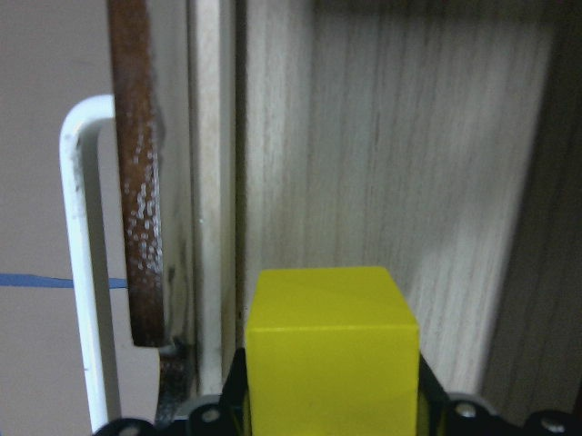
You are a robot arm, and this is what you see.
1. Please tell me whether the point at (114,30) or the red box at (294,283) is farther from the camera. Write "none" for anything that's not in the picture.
none
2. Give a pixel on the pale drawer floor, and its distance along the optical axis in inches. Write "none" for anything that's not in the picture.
(383,181), 6.8 in
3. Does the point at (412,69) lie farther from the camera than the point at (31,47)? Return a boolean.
False
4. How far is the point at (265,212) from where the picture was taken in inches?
6.9
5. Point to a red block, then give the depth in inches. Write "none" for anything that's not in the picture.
none
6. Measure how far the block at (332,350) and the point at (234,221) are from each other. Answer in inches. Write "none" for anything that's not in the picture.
2.7
